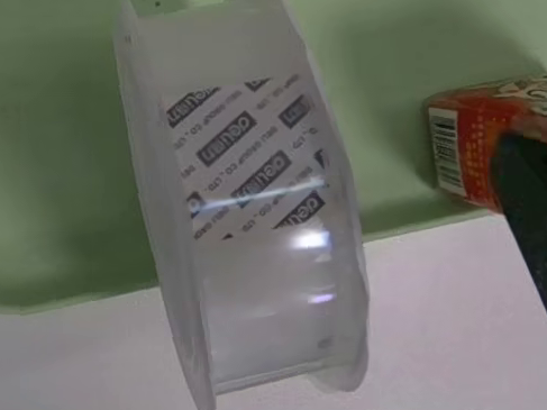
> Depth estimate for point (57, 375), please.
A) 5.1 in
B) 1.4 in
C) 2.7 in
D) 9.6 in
D
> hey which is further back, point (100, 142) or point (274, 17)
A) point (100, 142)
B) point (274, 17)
A
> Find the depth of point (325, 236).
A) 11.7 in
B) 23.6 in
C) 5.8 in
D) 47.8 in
C
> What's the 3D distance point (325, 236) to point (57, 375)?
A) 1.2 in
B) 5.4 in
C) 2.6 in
B
